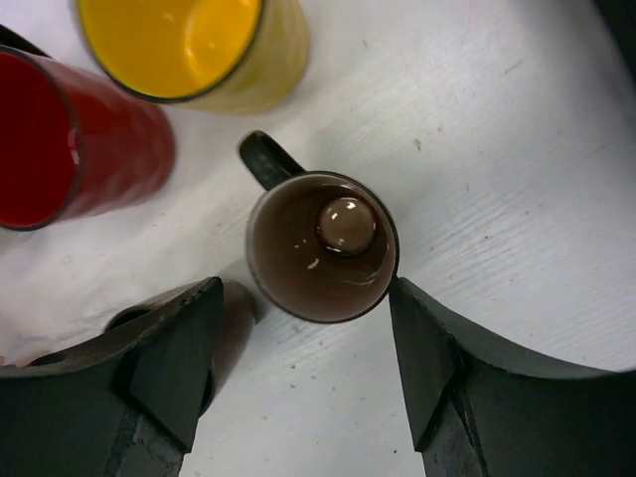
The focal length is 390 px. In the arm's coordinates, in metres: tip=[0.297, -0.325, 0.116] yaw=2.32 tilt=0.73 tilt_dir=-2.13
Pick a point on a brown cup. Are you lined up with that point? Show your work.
Brown cup: at (323, 250)
Spot straight below the gripper: (338, 266)
Error right in the picture ≈ -0.013 m
Error up in the picture ≈ 0.007 m
Picture right, in the arm's axes = (cos(yaw), sin(yaw)) = (cos(2.32), sin(2.32)) = (-0.681, 0.732)
Picture up, in the arm's axes = (-sin(yaw), cos(yaw)) = (-0.732, -0.681)
Move = error right × picture right + error up × picture up = -0.013 × (-0.681, 0.732) + 0.007 × (-0.732, -0.681) = (0.004, -0.014) m
Target = tip + move = (0.297, -0.325) + (0.004, -0.014) = (0.301, -0.339) m
Distance to move = √(0.004² + (-0.014)²) = 0.015 m
Lined up (within 0.02 m)? 0.015 < 0.02, so yes
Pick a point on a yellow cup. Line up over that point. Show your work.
Yellow cup: at (166, 35)
Spot straight below the gripper: (338, 266)
Error right in the picture ≈ -0.096 m
Error up in the picture ≈ 0.129 m
Picture right, in the arm's axes = (cos(yaw), sin(yaw)) = (cos(2.32), sin(2.32)) = (-0.681, 0.732)
Picture up, in the arm's axes = (-sin(yaw), cos(yaw)) = (-0.732, -0.681)
Move = error right × picture right + error up × picture up = -0.096 × (-0.681, 0.732) + 0.129 × (-0.732, -0.681) = (-0.029, -0.158) m
Target = tip + move = (0.297, -0.325) + (-0.029, -0.158) = (0.268, -0.483) m
Distance to move = √((-0.029)² + (-0.158)²) = 0.161 m
Lined up already (within 0.02 m)? 0.161 ≥ 0.02, so no
